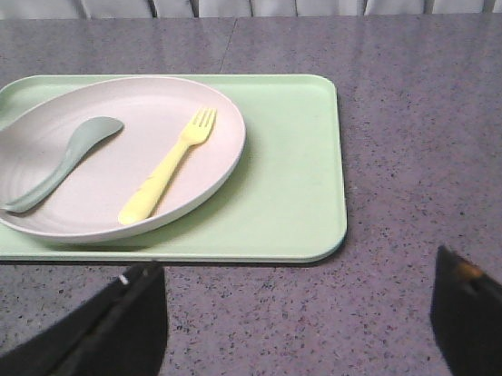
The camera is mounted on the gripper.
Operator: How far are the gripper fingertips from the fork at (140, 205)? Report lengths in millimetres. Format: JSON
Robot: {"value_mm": 282}
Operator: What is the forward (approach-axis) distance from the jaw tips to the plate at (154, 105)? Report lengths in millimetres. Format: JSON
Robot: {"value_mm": 371}
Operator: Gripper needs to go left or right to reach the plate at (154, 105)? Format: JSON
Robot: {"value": "left"}
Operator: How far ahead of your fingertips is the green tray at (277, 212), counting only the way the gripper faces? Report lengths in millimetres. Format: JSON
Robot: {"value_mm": 228}
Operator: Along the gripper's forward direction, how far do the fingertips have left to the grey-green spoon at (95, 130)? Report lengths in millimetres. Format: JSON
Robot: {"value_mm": 313}
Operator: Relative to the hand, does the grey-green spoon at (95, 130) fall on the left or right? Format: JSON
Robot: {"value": "left"}
